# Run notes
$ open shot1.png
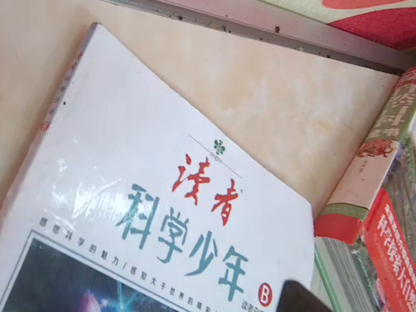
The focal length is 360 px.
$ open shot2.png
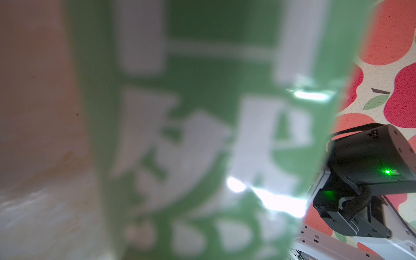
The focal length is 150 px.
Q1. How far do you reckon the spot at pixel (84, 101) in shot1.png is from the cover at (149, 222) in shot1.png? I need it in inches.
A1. 2.4 inches

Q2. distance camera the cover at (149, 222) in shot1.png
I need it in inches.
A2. 6.8 inches

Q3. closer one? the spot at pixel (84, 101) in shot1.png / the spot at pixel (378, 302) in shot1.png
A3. the spot at pixel (84, 101) in shot1.png

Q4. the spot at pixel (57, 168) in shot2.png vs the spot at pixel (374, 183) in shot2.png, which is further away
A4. the spot at pixel (374, 183) in shot2.png

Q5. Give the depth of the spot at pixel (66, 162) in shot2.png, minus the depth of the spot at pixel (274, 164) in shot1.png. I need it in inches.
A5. -6.5 inches

